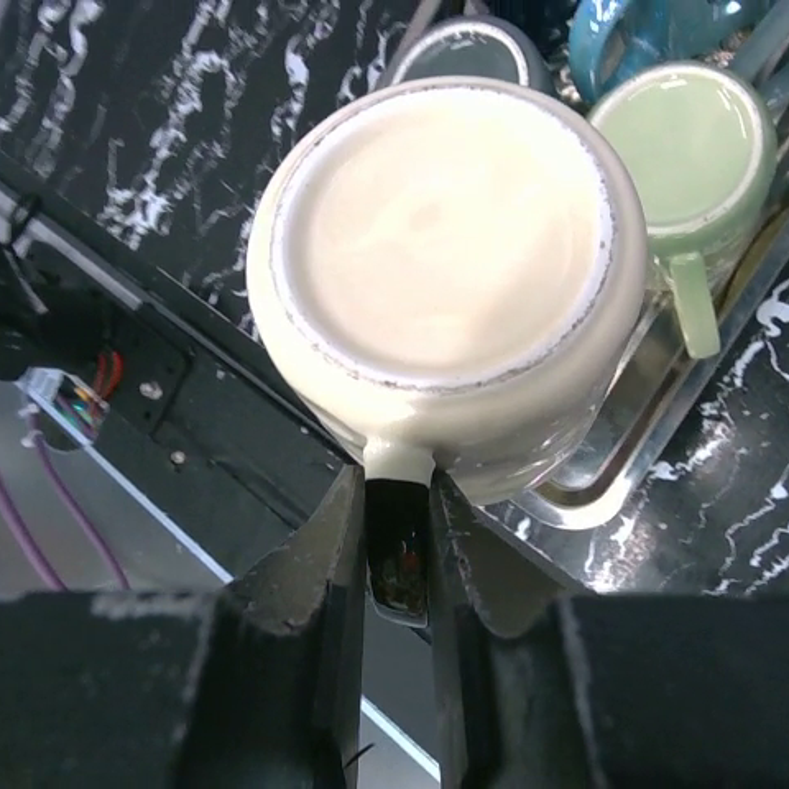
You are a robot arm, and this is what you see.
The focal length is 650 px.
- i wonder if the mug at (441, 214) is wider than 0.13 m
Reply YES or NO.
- NO.
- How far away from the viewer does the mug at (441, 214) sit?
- Looks like 12.9 cm.
